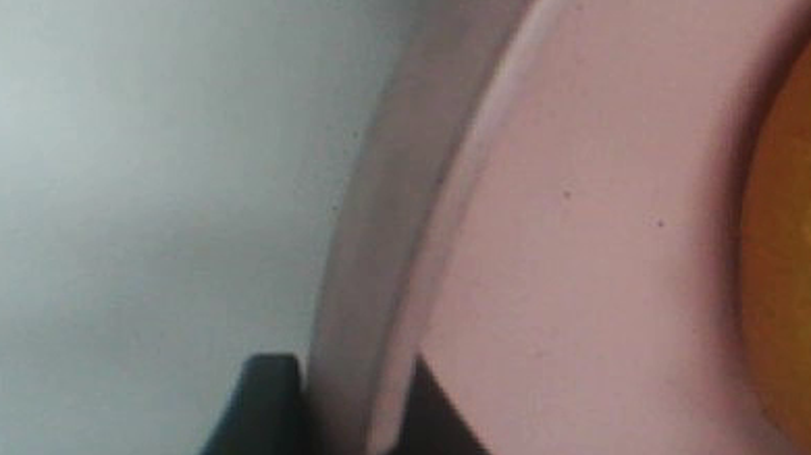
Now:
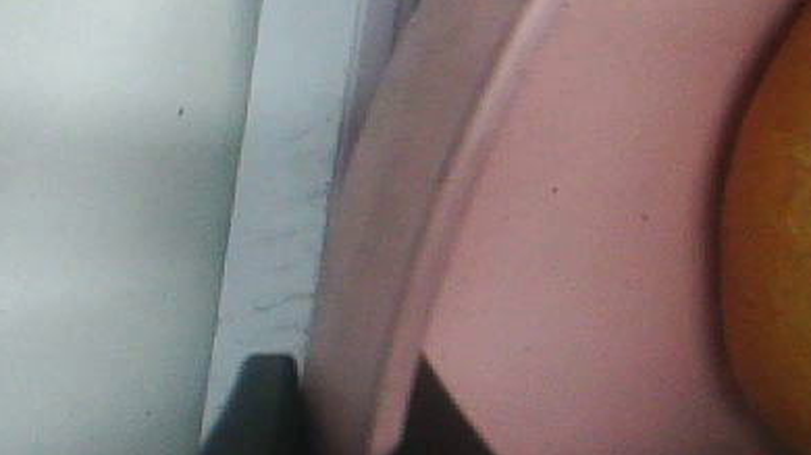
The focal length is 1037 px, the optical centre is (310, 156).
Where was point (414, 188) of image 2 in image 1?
moved
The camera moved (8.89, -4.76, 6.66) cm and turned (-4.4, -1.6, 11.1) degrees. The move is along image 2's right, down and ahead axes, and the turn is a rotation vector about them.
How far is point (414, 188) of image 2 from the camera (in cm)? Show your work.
Match in image 1: it moved, so can't triangulate
Estimated depth ≈ 8.9 cm
